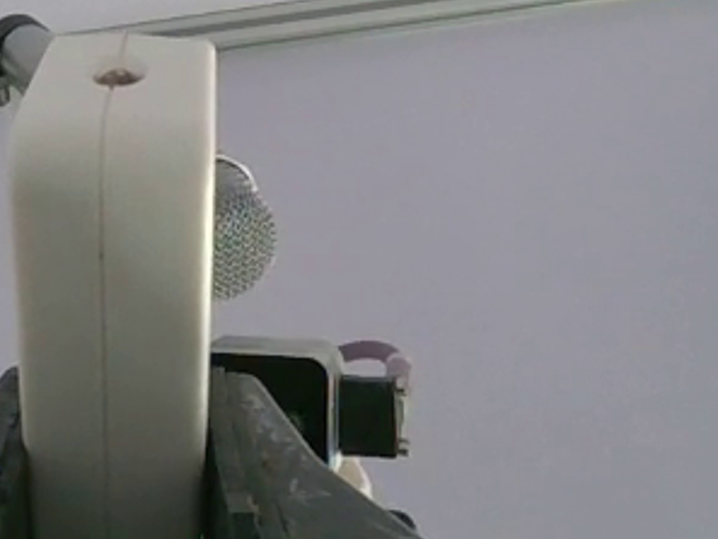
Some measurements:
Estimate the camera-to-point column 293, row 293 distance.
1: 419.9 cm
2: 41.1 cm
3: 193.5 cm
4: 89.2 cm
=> 4: 89.2 cm
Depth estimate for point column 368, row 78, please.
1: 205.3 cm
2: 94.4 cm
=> 2: 94.4 cm
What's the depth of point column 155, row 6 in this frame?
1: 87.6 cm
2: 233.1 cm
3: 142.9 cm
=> 1: 87.6 cm
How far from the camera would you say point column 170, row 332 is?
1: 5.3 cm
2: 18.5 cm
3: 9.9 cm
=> 3: 9.9 cm
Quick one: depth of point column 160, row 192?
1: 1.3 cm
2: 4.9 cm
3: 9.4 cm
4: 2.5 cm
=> 3: 9.4 cm
